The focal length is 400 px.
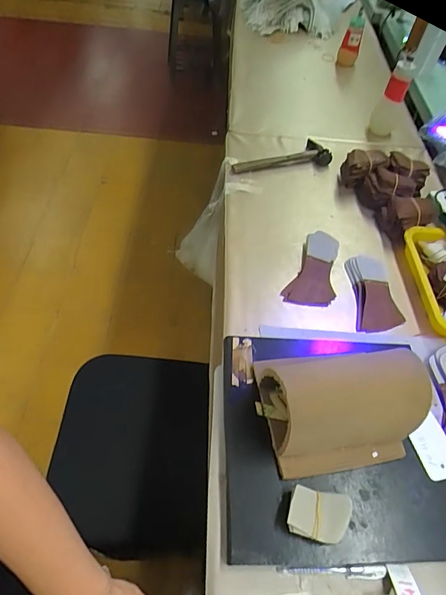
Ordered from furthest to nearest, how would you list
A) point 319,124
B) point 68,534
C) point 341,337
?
1. point 319,124
2. point 341,337
3. point 68,534

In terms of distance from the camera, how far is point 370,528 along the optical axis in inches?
19.62

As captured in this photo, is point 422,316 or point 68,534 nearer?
point 68,534

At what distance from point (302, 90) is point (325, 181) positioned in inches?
14.75

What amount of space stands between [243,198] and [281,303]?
28.8 cm

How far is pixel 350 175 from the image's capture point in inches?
34.87

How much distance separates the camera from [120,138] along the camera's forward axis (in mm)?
2156

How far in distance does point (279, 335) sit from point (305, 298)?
103mm

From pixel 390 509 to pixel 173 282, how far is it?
1.153 meters

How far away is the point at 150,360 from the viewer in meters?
0.895

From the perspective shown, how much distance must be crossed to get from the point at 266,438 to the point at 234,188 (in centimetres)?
55.7

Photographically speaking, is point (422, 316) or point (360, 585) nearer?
point (360, 585)

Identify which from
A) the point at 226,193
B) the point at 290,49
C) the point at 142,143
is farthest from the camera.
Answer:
the point at 142,143

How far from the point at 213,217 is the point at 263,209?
127 mm

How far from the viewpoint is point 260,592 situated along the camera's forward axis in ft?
1.534

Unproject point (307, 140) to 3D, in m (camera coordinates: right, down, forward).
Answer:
(0.212, -0.396, 1.011)

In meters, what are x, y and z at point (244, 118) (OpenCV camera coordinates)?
(0.056, -0.480, 1.078)

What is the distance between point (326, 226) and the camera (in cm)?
83.2

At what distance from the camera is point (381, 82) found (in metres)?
1.361

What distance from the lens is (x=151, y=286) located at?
1.591m

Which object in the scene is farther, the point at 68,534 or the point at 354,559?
the point at 354,559

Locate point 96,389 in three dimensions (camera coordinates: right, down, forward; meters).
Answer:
(-0.276, 0.202, 0.879)

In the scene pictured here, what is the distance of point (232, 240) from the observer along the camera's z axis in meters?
0.792
